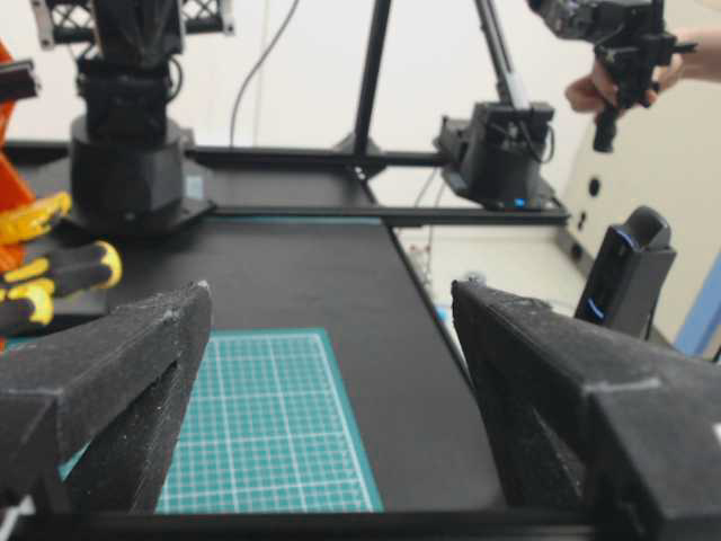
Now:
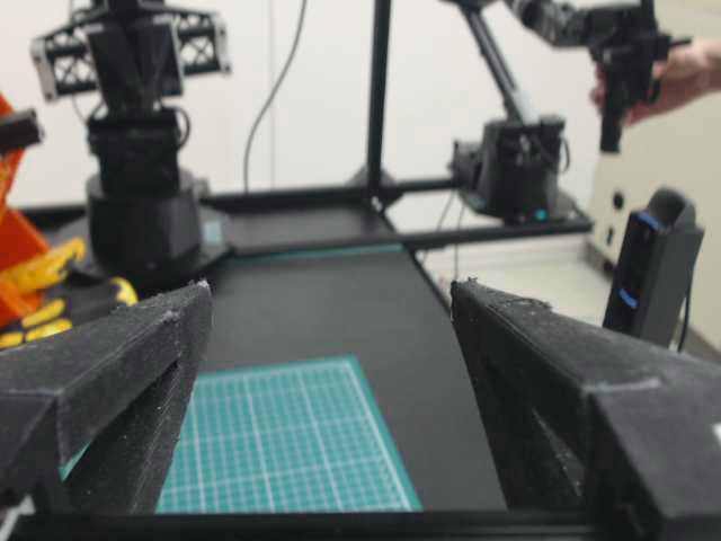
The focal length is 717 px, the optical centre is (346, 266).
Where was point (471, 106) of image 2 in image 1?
[462, 77]
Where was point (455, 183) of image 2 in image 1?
[439, 160]
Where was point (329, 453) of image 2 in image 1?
[292, 424]
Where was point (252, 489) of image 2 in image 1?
[214, 454]
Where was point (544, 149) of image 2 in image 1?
[531, 137]
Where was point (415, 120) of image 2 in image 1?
[404, 84]
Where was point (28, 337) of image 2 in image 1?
[11, 296]
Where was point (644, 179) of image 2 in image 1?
[623, 173]
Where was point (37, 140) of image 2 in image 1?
[34, 93]
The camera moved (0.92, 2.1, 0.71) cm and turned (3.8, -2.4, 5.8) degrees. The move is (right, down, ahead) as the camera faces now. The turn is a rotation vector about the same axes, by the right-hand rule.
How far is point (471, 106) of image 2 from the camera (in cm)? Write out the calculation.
Same point in image 1: (462, 77)
Lens distortion: small
Corrected for the turn = (462, 77) rotated by (-3.8, 2.4, -5.8) degrees = (474, 114)
Parallax in y = 114 - 106 = 8 px, too small to triangulate
Estimated depth ≈ 218.1 cm
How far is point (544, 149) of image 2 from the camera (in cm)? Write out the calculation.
Same point in image 1: (531, 137)
Lens distortion: small
Corrected for the turn = (531, 137) rotated by (-3.8, 2.4, -5.8) degrees = (550, 165)
Parallax in y = 165 - 149 = 16 px
Pixels from centre = 165 - 266 = -101 px
Depth = (focal length · move down - pixels from centre · move ahead) / parallax = (717 · 2.1 - (-101) · 0.71) / 16 = (1505.7 - (-71.71)) / 16 = 1577.41 / 16 = 98.6 cm
